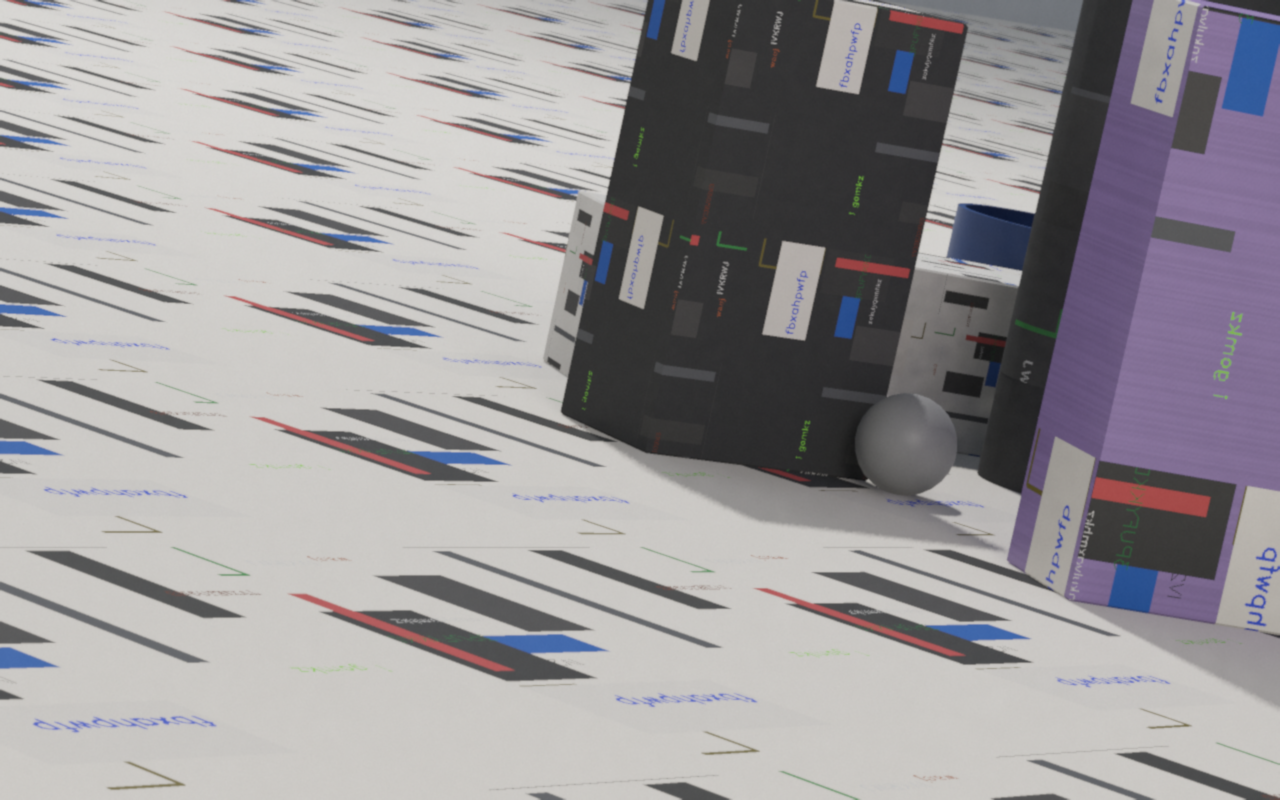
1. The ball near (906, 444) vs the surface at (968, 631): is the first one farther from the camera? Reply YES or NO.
YES
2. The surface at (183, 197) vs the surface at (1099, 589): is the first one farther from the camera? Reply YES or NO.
YES
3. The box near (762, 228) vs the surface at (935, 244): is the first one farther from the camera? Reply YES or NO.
NO
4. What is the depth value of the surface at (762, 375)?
roughly 1.67m
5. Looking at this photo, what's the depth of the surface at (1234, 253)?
roughly 1.52m
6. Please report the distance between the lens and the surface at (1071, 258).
roughly 1.74m
